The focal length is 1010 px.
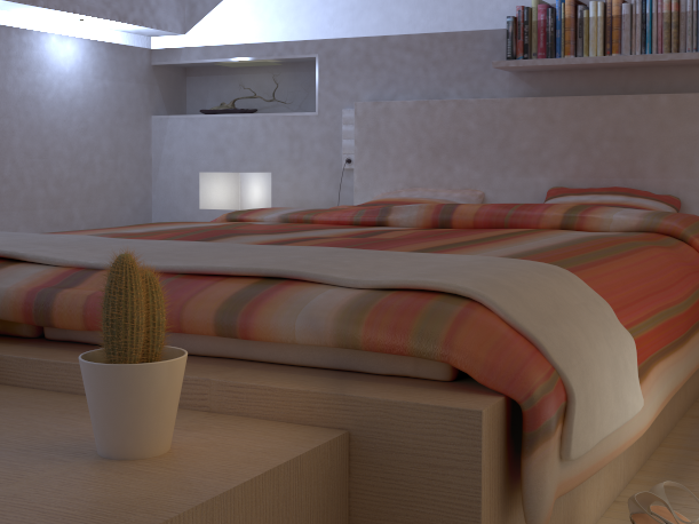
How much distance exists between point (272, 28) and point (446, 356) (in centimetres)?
380

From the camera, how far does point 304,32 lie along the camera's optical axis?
4958mm

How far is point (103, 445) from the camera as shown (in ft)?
4.52

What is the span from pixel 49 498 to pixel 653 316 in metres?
1.42

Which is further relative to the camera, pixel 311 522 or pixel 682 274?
pixel 682 274

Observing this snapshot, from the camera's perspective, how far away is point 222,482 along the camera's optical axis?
127 cm

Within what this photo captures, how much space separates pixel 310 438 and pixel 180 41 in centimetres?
419

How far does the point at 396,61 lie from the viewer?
187 inches

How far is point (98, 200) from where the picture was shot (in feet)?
16.8

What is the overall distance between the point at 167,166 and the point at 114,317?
13.7 feet

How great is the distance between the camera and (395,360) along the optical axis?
1615 mm

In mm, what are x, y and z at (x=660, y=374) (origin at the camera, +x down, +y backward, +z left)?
(246, -2203, -679)

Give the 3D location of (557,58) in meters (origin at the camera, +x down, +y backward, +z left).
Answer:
(-0.84, -4.14, -0.86)

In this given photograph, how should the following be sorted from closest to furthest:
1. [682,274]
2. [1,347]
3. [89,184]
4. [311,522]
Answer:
1. [311,522]
2. [1,347]
3. [682,274]
4. [89,184]

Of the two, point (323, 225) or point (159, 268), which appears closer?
point (159, 268)

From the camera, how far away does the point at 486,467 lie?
143cm

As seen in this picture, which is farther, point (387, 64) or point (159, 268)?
point (387, 64)

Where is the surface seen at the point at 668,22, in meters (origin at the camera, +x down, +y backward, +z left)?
(-0.95, -3.94, -1.27)

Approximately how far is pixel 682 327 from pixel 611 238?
0.48 meters

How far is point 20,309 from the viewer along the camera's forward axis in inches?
75.5

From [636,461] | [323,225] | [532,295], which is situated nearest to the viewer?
[532,295]

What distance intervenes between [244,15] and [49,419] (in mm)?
3831

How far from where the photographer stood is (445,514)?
1446 millimetres
